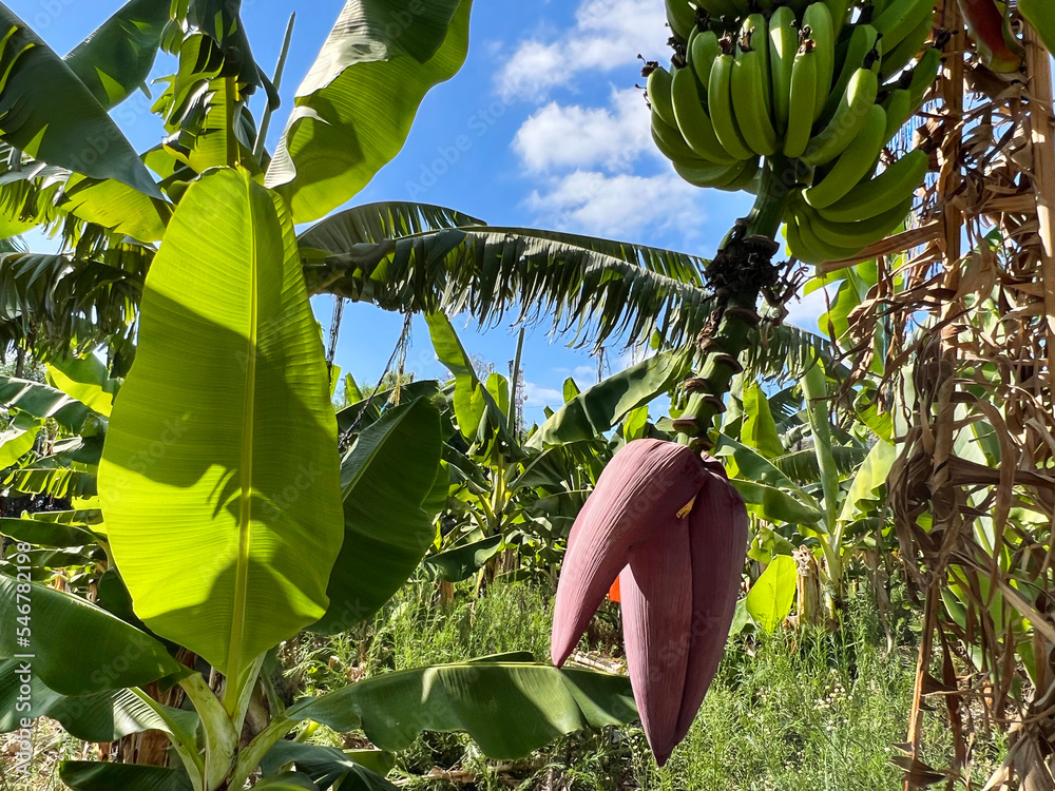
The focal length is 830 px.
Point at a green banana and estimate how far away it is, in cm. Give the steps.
Location: (753, 89)
Opposite edges: (751, 15), (756, 153)
Span in the image = √((756 − 751)² + (153 − 15)²) = 138 px
Actual span ≈ 14.6 cm
Depth = focal length × actual span / span in the image = 830 × 14.6 / 138 = 87.8 cm
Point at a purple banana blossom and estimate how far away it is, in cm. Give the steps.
Location: (658, 576)
Opposite edges: (655, 440), (658, 763)
Span in the image = √((658 − 655)² + (763 − 440)²) = 323 px
Actual span ≈ 26.8 cm
Depth = focal length × actual span / span in the image = 830 × 26.8 / 323 = 68.9 cm
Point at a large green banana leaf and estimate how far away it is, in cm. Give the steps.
Location: (226, 436)
Opposite edges: (226, 170), (226, 672)
Span in the image = 672 − 170 = 502 px
Actual span ≈ 91.6 cm
Depth = focal length × actual span / span in the image = 830 × 91.6 / 502 = 151.5 cm
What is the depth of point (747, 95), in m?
0.858
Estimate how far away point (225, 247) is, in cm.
140.0
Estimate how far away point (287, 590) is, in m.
1.667
